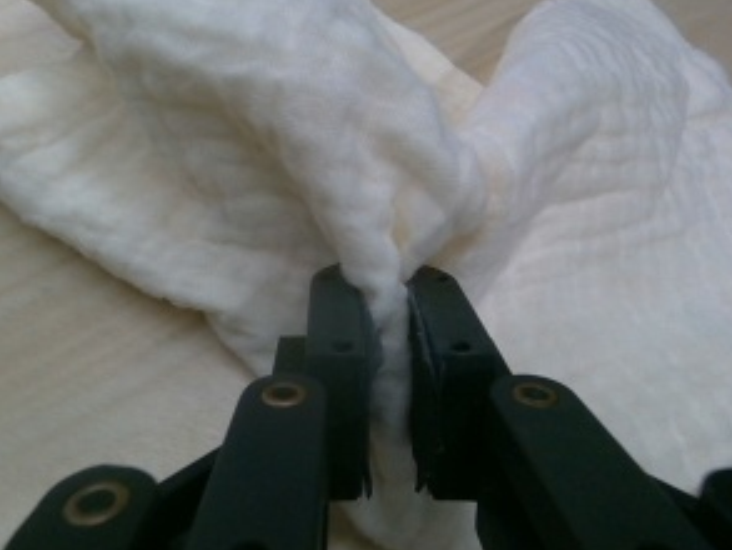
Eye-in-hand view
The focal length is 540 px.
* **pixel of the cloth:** <348, 186>
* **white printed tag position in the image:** can't see any white printed tag
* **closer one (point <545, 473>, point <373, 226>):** point <545, 473>
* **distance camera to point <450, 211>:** 98 mm
